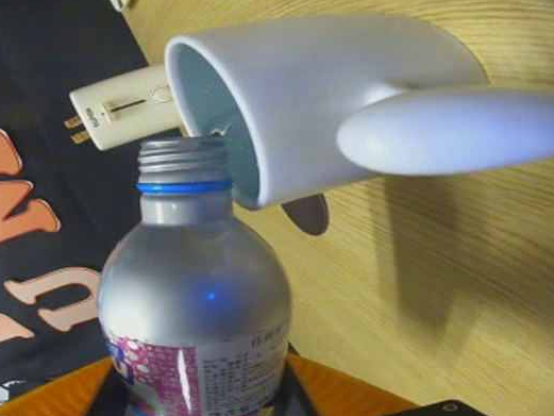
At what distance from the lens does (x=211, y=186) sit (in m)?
0.100

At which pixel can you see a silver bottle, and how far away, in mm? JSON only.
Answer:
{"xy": [194, 298], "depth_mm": 90}

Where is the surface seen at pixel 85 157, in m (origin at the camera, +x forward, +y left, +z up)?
(0.778, 0.474, 0.157)

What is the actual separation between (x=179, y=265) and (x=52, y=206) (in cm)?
90.3

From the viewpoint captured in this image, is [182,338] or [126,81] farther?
[126,81]

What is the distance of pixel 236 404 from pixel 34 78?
84.3 cm

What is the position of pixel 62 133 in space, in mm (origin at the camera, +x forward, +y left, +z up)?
(711, 504, 223)

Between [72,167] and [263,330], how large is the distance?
0.860 meters

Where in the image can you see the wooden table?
[521, 265]

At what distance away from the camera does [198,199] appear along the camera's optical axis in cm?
9.9

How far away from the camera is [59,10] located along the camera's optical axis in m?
0.551

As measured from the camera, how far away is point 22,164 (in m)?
0.689

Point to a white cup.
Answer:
(308, 96)

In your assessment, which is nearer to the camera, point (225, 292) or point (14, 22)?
point (225, 292)

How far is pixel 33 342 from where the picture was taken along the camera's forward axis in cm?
98.7

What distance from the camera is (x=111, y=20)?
62.7cm

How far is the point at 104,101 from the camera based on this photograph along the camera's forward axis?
1.394ft

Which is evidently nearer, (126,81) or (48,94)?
(126,81)

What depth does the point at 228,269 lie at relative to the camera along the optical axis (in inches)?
3.82

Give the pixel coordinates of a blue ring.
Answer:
(184, 188)

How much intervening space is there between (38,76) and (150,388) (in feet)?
2.707
